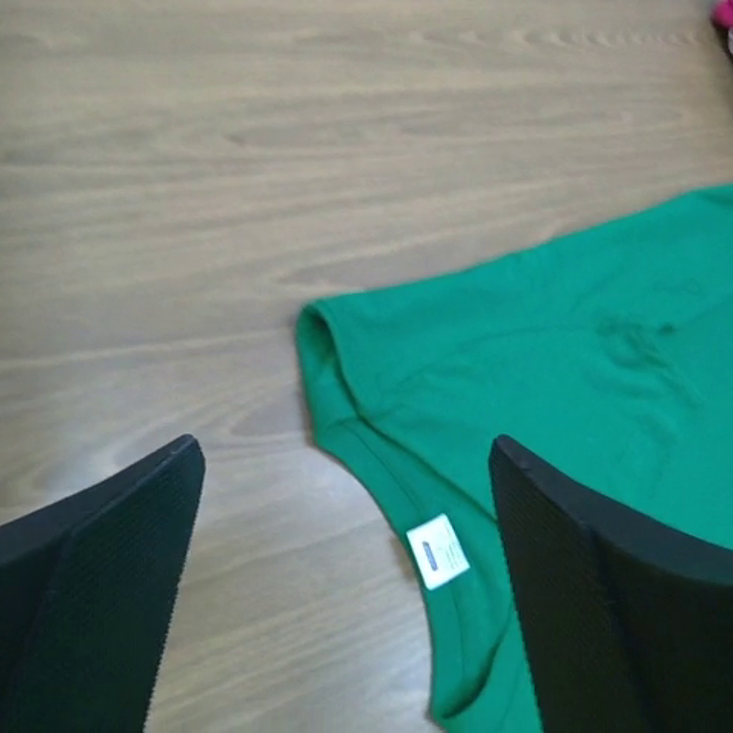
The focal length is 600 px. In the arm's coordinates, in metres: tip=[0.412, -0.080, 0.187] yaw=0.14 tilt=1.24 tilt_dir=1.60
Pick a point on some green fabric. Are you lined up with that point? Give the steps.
Green fabric: pixel (663, 350)
Spot straight below the gripper: (251, 519)
Gap right in the image: about 0.276 m
Gap up in the image: about 0.122 m
Image right, in the arm's axes = (cos(yaw), sin(yaw)) = (cos(0.14), sin(0.14)) = (0.990, 0.140)
Image up, in the arm's axes = (-sin(yaw), cos(yaw)) = (-0.140, 0.990)
Move = gap right * image right + gap up * image up = 0.276 * (0.990, 0.140) + 0.122 * (-0.140, 0.990) = (0.256, 0.159) m
New position = tip + move = (0.412, -0.080) + (0.256, 0.159) = (0.668, 0.079) m
Distance to move = sqrt(0.256^2 + 0.159^2) = 0.301 m
Lined up (within 0.02 m)? 0.301 >= 0.02, so no
